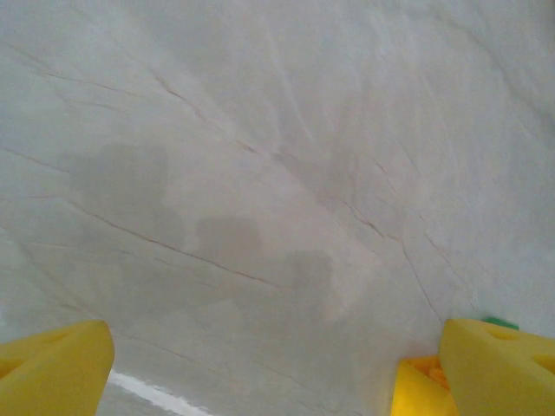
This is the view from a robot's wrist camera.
i need the depth for point (298, 21)
[cm] Format: JSON
Answer:
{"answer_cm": 14.2}
Which of point (473, 330) and point (262, 107) is at the front, depth-wise? Format: JSON
Answer:
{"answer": "point (473, 330)"}
Assess if point (524, 18) is at a larger distance from the camera than point (368, 173). Format: JSON
Answer:
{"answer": true}
How far off is point (300, 206) from whoever took this picture in cm? Format: JSON
Answer:
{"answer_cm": 15.1}
What distance is point (347, 329) from the camera at in cm? Format: JSON
Answer:
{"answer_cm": 16.7}
